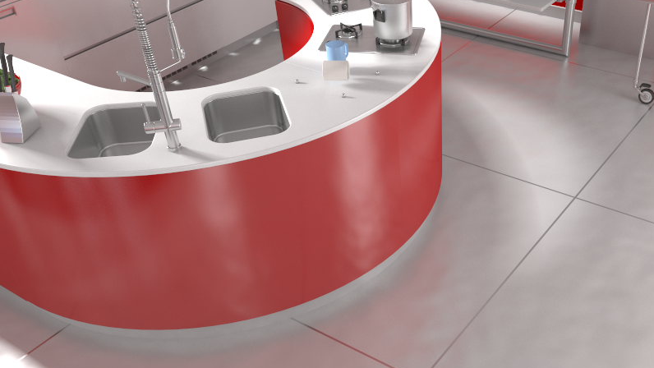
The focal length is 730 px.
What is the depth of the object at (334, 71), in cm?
301.2
